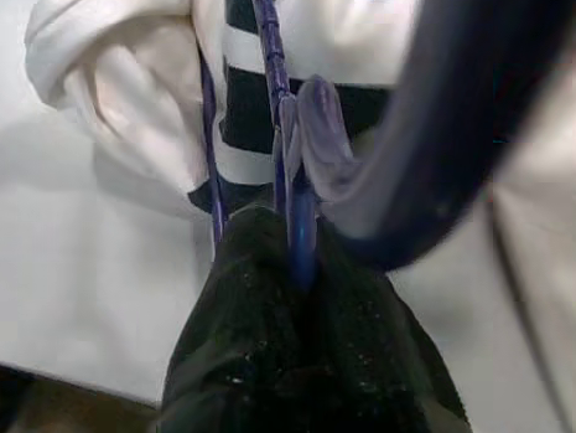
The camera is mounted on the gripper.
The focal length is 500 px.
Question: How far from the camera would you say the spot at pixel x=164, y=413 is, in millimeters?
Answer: 60 mm

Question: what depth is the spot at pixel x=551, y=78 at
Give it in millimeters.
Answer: 63 mm

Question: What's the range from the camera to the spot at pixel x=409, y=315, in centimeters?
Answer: 7.2 cm

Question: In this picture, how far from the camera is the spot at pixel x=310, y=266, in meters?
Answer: 0.076 m

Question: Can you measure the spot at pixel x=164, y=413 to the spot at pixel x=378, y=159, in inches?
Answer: 1.7 in

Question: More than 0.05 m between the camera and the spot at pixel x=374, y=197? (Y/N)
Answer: Y

